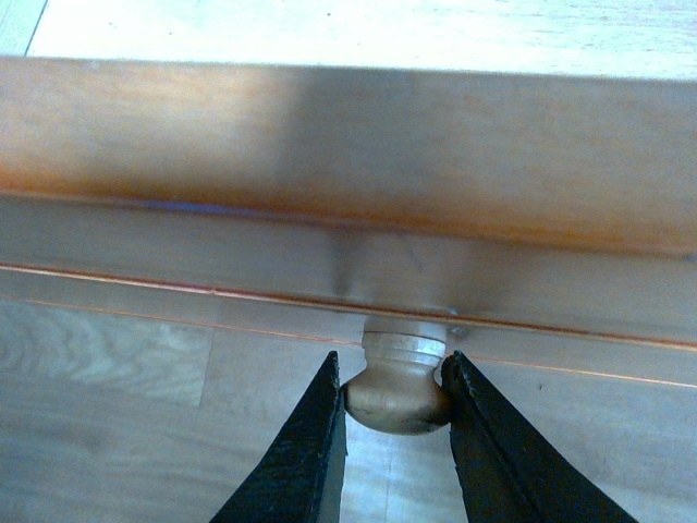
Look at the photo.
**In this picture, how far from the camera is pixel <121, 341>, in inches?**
17.8 in

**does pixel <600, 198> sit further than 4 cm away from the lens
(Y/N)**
Y

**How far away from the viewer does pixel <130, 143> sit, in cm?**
6.7 cm

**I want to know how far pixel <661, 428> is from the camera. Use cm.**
37.1 cm

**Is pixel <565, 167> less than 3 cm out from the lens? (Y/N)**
N

